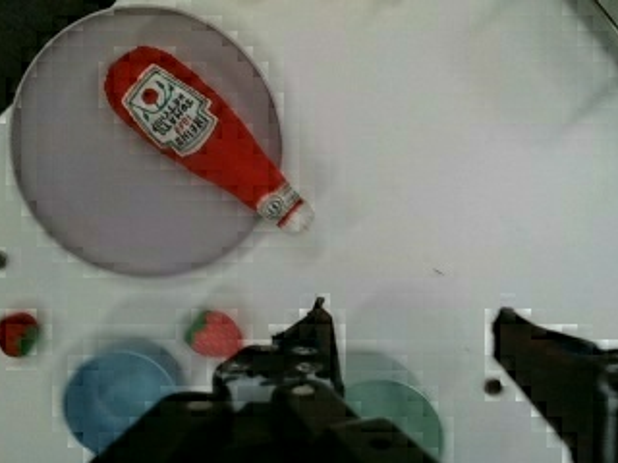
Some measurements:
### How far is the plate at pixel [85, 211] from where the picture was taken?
around 0.541 metres

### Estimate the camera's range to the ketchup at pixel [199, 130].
around 0.505 metres

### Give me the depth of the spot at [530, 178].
around 0.561 metres

